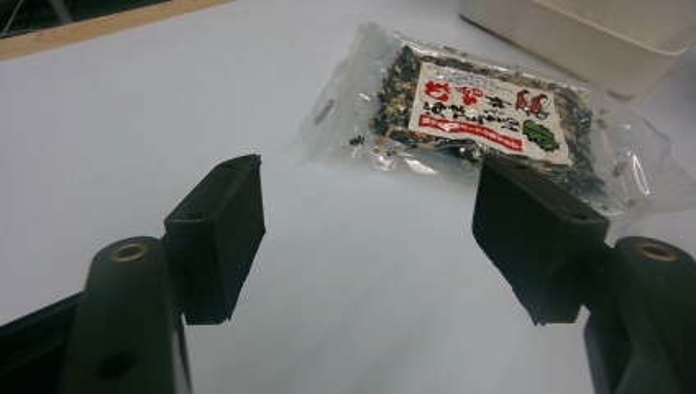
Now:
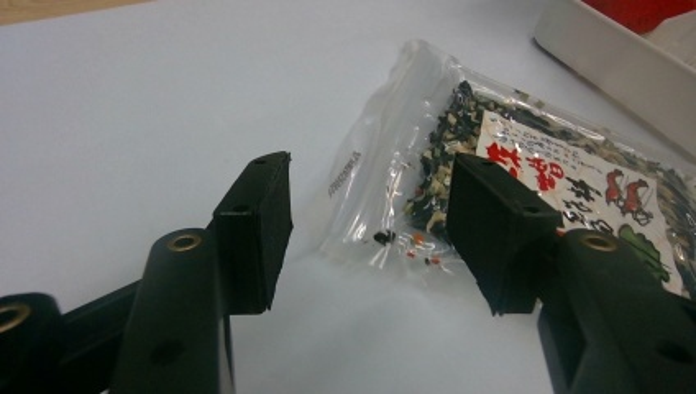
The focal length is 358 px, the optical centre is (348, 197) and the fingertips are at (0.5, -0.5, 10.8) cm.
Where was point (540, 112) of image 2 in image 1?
[465, 59]
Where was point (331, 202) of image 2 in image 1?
[318, 128]
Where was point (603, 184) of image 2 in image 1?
[513, 98]
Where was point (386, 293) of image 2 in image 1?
[364, 176]
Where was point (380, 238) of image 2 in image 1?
[353, 142]
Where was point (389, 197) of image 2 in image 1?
[357, 118]
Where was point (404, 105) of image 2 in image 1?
[362, 66]
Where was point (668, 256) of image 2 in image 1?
[560, 136]
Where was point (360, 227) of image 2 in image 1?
[340, 139]
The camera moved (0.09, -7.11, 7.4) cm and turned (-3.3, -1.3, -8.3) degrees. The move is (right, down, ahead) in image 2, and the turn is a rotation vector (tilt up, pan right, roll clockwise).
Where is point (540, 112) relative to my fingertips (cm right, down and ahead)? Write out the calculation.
Match in image 1: (465, 59)
Lens distortion: small
With the camera's turn undone = (465, 59) rotated by (3.3, 1.3, 8.3) degrees = (498, 53)
Shift in y = 53 - 112 = -59 px
Pixels from centre = 53 - 197 = -144 px
Depth = (focal length * move down - pixels from centre * move ahead) / shift = (358 * (-7.11) - (-144) * 7.4) / (-59) = (-2545.38 - (-1065.6)) / (-59) = -1479.78 / (-59) = 25.1 cm
Right of the camera: about 13.7 cm
Down from the camera: about -6.0 cm
From the fingertips = (right, down, depth) - fingertips = (13.7, -6.0, 25.1) - (0.5, -0.5, 10.8) = (13.2, -5.5, 14.3) cm
Between the fingers? no
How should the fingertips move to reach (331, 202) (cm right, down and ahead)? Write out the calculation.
Match in image 1: (318, 128)
Lens distortion: small
With the camera's turn undone = (318, 128) rotated by (3.3, 1.3, 8.3) degrees = (338, 103)
Shift in y = 103 - 202 = -99 px
Pixels from centre = 103 - 197 = -94 px
Depth = (focal length * move down - pixels from centre * move ahead) / shift = (358 * (-7.11) - (-94) * 7.4) / (-99) = (-2545.38 - (-695.6)) / (-99) = -1849.78 / (-99) = 18.7 cm
Right of the camera = (x - centre x) * depth / focal length = (331 - 348) * 18.7 / 358 = -0.9 cm
Down from the camera = (y - centre y) * depth / focal length = (202 - 197) * 18.7 / 358 = 0.3 cm
From the fingertips = (right, down, depth) - fingertips = (-0.9, 0.3, 18.7) - (0.5, -0.5, 10.8) = (-1.4, 0.8, 7.9) cm
Between the fingers? no
